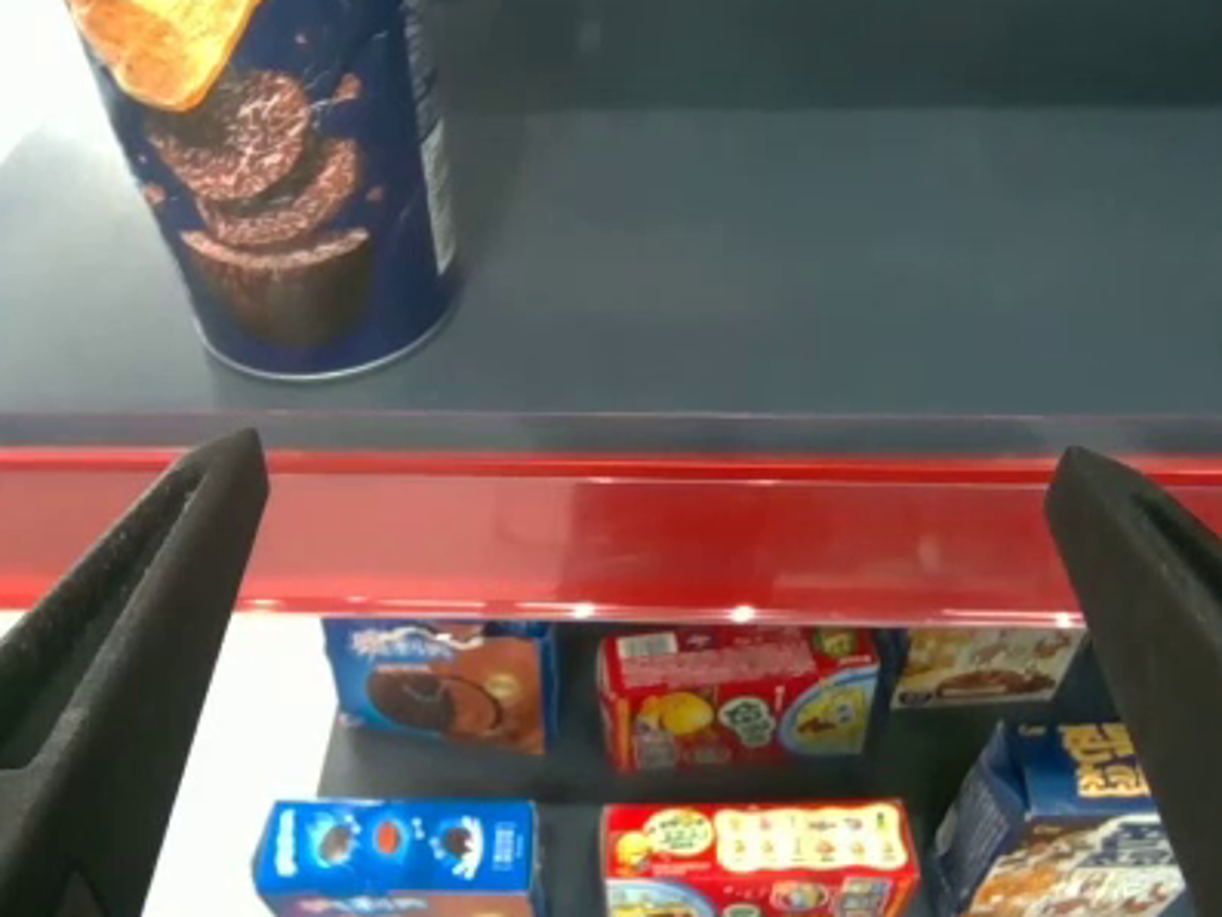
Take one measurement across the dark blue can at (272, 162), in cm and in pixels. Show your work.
Real span ≈ 6.0 cm
Endpoints: (138, 179), (440, 142)
Apparent span = sqrt((440 - 138)^2 + (179 - 142)^2) = 304 px
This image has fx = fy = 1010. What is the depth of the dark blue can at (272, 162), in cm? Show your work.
Depth = focal length * real span / apparent span = 1010 * 6.0 / 304 = 19.9 cm
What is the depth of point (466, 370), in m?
0.223
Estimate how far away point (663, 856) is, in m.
0.477
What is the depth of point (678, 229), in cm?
25.5
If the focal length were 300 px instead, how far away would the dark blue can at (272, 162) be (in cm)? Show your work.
Depth = focal length * real span / apparent span = 300 * 6.0 / 304 = 5.9 cm
